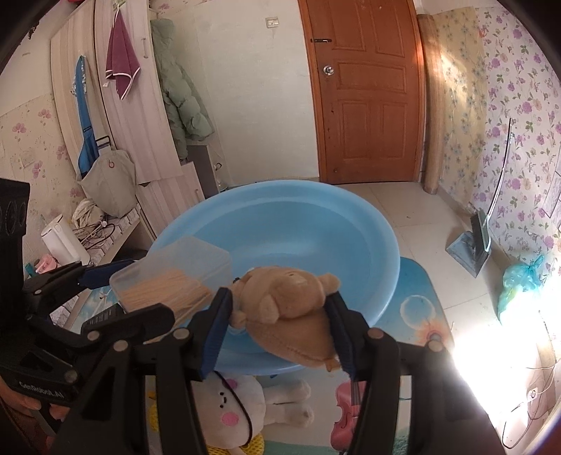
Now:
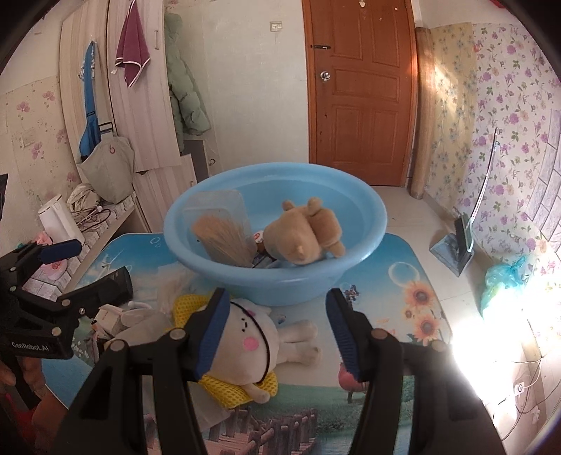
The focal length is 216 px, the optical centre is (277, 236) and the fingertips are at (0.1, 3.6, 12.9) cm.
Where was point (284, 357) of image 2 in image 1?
[272, 419]
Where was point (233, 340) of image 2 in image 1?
[212, 415]
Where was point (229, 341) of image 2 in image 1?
[208, 416]
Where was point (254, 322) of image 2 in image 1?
[234, 396]
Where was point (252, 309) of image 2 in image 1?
[235, 377]
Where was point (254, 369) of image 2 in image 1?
[235, 439]
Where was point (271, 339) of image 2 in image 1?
[254, 411]
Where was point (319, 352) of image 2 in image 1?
[310, 417]
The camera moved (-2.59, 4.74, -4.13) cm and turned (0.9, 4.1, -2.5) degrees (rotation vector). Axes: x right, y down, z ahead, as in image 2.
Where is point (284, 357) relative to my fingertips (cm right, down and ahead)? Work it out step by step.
In image 1: (272, 419)
Lens distortion: too large to triangulate
Estimated depth ≈ 17.2 cm
Right of the camera ≈ 0.6 cm
Down from the camera ≈ 10.9 cm
From the fingertips = (right, down, depth) - fingertips = (0.6, 10.9, 17.2) - (0.1, 3.6, 12.9) = (0.5, 7.3, 4.3) cm
If I closed now, would that point be between the fingertips? no
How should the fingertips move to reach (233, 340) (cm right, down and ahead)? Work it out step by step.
In image 1: (212, 415)
Lens distortion: too large to triangulate
Estimated depth ≈ 13.8 cm
Right of the camera ≈ -3.1 cm
Down from the camera ≈ 7.4 cm
From the fingertips = (right, down, depth) - fingertips = (-3.1, 7.4, 13.8) - (0.1, 3.6, 12.9) = (-3.2, 3.8, 0.9) cm
If I closed now, would that point be between the fingertips? no
